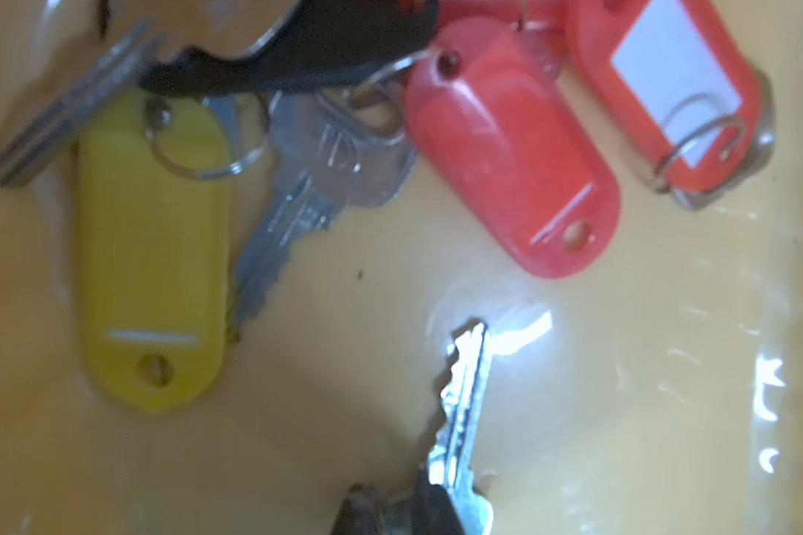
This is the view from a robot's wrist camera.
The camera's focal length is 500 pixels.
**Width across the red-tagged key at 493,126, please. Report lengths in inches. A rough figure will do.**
1 inch

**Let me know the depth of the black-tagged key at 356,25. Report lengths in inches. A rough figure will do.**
3 inches

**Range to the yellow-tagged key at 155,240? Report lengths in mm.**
78 millimetres

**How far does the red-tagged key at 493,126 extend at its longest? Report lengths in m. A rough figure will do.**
0.05 metres

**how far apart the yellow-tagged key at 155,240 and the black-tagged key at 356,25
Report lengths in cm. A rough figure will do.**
4 centimetres

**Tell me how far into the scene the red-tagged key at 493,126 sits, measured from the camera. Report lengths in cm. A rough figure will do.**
8 centimetres

